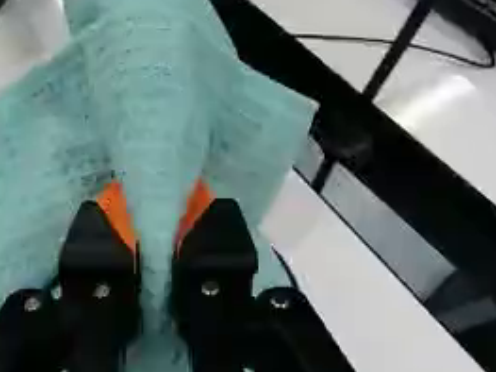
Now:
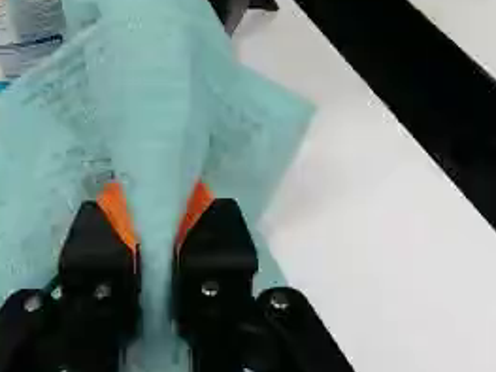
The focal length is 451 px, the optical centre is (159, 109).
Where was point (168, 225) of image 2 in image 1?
moved
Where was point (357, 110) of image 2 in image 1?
hidden
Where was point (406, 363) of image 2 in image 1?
hidden
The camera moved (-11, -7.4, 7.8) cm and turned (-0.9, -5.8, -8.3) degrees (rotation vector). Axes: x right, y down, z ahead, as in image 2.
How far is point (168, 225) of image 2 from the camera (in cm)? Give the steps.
Same point in image 1: it moved, so can't triangulate
Depth ~ 13.5 cm
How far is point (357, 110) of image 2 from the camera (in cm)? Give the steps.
Same point in image 1: hidden, so can't triangulate
Depth ~ 32.3 cm
